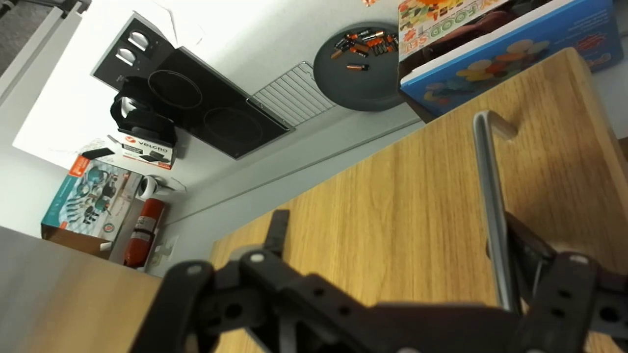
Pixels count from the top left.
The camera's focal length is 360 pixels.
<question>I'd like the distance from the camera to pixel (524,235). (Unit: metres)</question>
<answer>approximately 0.131 metres</answer>
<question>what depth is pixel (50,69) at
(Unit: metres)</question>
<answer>approximately 1.610 metres</answer>
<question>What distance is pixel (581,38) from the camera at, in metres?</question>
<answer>approximately 0.503 metres</answer>
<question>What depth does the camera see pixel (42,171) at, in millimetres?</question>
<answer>approximately 1430 millimetres</answer>
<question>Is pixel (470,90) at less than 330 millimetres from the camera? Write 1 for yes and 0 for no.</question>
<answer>0</answer>
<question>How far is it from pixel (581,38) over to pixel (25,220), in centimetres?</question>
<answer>approximately 171.9 centimetres</answer>
